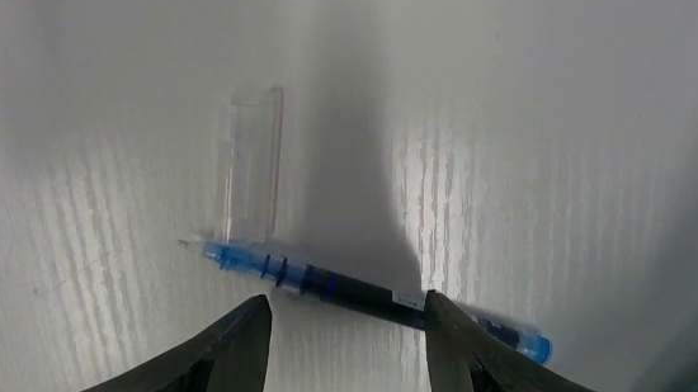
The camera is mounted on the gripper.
### Give me the depth of the pen.
6.0 inches

